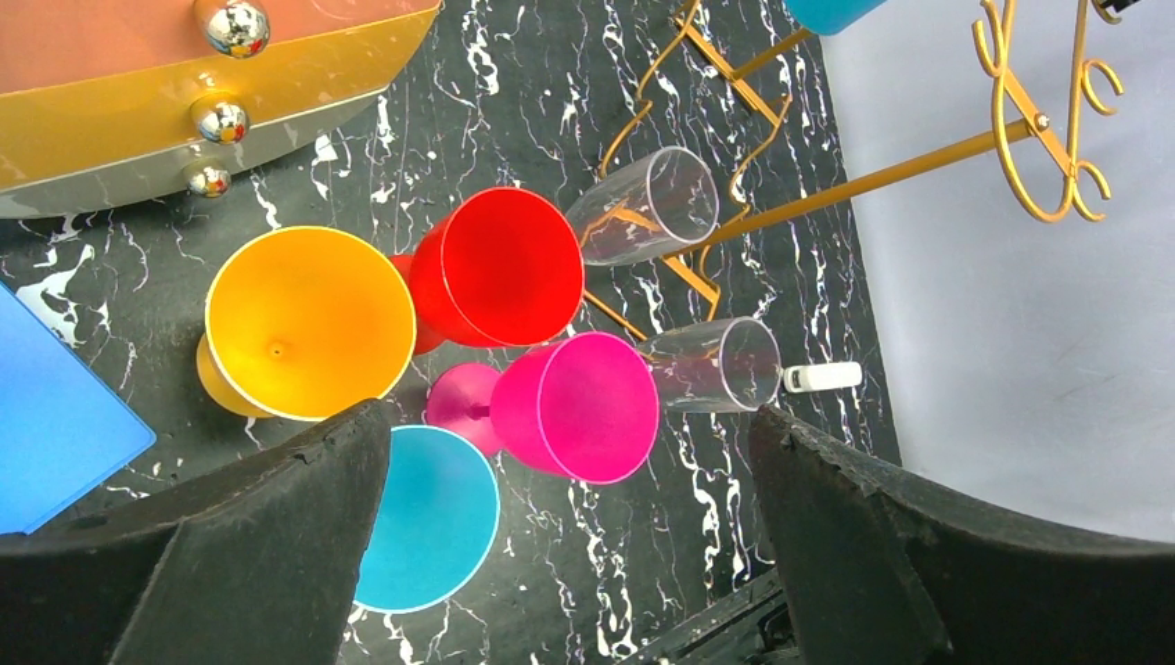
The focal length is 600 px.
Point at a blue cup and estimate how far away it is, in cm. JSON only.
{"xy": [434, 532], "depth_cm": 30.9}
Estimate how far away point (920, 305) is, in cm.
80.5
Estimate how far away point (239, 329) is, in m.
0.303
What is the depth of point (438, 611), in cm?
43.2
